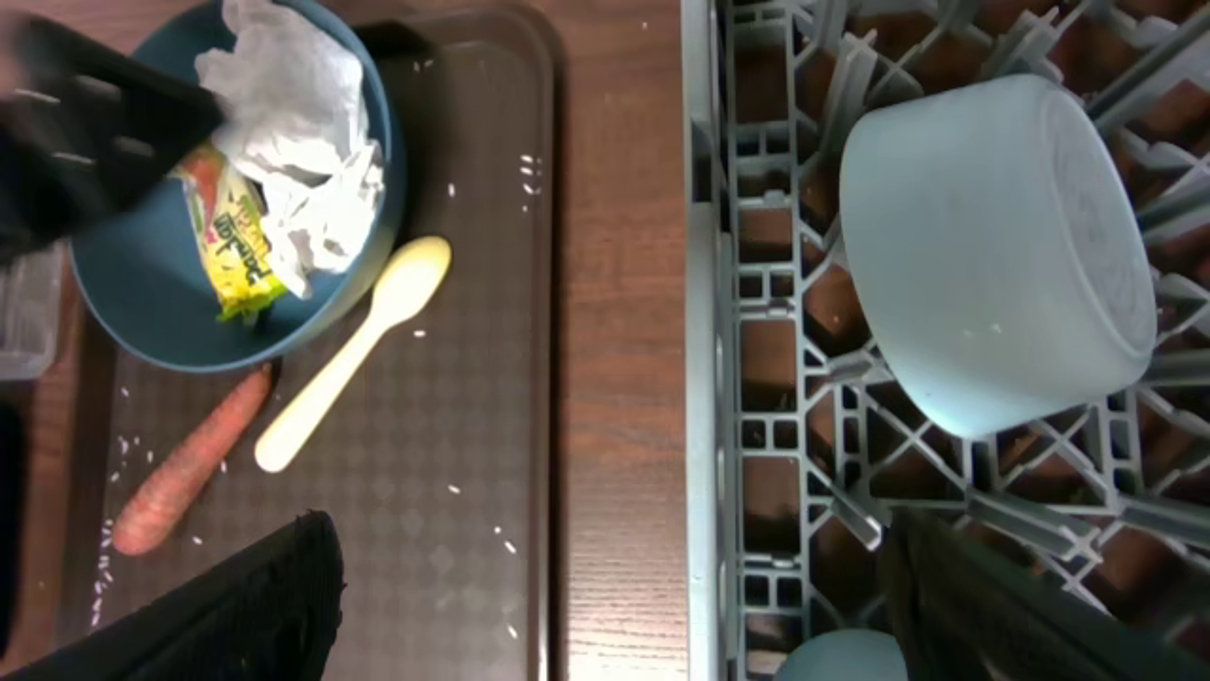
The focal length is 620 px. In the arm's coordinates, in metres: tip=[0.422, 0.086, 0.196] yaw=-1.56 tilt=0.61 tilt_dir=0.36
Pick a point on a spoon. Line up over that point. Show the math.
Spoon: pixel (413, 273)
Going straight down, the gripper lands at: (677, 493)
Error right in the image ≈ -0.148 m
Error up in the image ≈ 0.101 m
Image right, in the arm's axes = (cos(yaw), sin(yaw)) = (cos(-1.56), sin(-1.56)) = (0.011, -1.000)
Image up, in the arm's axes = (-sin(yaw), cos(yaw)) = (1.000, 0.011)
Move = error right * image right + error up * image up = -0.148 * (0.011, -1.000) + 0.101 * (1.000, 0.011) = (0.099, 0.149) m
Goal = tip + move = (0.422, 0.086) + (0.099, 0.149) = (0.521, 0.235) m
Distance to move = sqrt(0.099^2 + 0.149^2) = 0.179 m
Lined up already (within 0.02 m)? 0.179 >= 0.02, so no
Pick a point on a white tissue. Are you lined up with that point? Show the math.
White tissue: pixel (295, 142)
Going straight down, the gripper lands at: (677, 493)
Error right in the image ≈ -0.192 m
Error up in the image ≈ 0.160 m
Image right, in the arm's axes = (cos(yaw), sin(yaw)) = (cos(-1.56), sin(-1.56)) = (0.011, -1.000)
Image up, in the arm's axes = (-sin(yaw), cos(yaw)) = (1.000, 0.011)
Move = error right * image right + error up * image up = -0.192 * (0.011, -1.000) + 0.160 * (1.000, 0.011) = (0.158, 0.194) m
Goal = tip + move = (0.422, 0.086) + (0.158, 0.194) = (0.580, 0.280) m
Distance to move = sqrt(0.158^2 + 0.194^2) = 0.250 m
Lined up (within 0.02 m)? 0.250 >= 0.02, so no
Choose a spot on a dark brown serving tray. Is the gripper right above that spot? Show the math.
Dark brown serving tray: pixel (422, 464)
Going straight down, the gripper lands at: (677, 493)
Error right in the image ≈ -0.145 m
Error up in the image ≈ 0.001 m
Image right, in the arm's axes = (cos(yaw), sin(yaw)) = (cos(-1.56), sin(-1.56)) = (0.011, -1.000)
Image up, in the arm's axes = (-sin(yaw), cos(yaw)) = (1.000, 0.011)
Move = error right * image right + error up * image up = -0.145 * (0.011, -1.000) + 0.001 * (1.000, 0.011) = (-0.001, 0.145) m
Goal = tip + move = (0.422, 0.086) + (-0.001, 0.145) = (0.421, 0.231) m
Distance to move = sqrt((-0.001)^2 + 0.145^2) = 0.145 m
Lined up (within 0.02 m)? 0.145 >= 0.02, so no
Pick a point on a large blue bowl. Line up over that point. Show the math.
Large blue bowl: pixel (144, 284)
Going straight down, the gripper lands at: (677, 493)
Error right in the image ≈ -0.306 m
Error up in the image ≈ 0.099 m
Image right, in the arm's axes = (cos(yaw), sin(yaw)) = (cos(-1.56), sin(-1.56)) = (0.011, -1.000)
Image up, in the arm's axes = (-sin(yaw), cos(yaw)) = (1.000, 0.011)
Move = error right * image right + error up * image up = -0.306 * (0.011, -1.000) + 0.099 * (1.000, 0.011) = (0.096, 0.307) m
Goal = tip + move = (0.422, 0.086) + (0.096, 0.307) = (0.518, 0.393) m
Distance to move = sqrt(0.096^2 + 0.307^2) = 0.322 m
Lined up already (within 0.02 m)? 0.322 >= 0.02, so no
